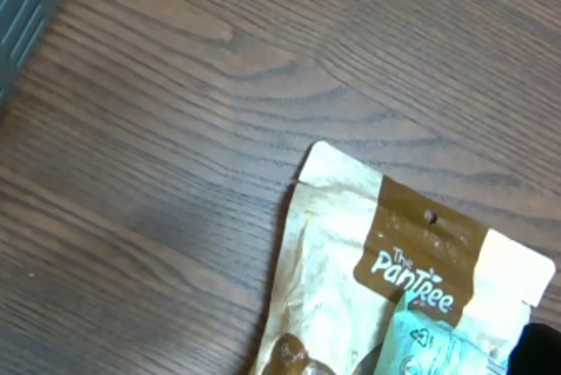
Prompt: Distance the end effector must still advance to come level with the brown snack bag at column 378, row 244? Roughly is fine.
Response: About 0.16 meters

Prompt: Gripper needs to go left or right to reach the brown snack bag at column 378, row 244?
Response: Right

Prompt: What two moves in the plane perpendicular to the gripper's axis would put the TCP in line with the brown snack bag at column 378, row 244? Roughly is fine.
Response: 0.08 meters to the right, 0.09 meters down

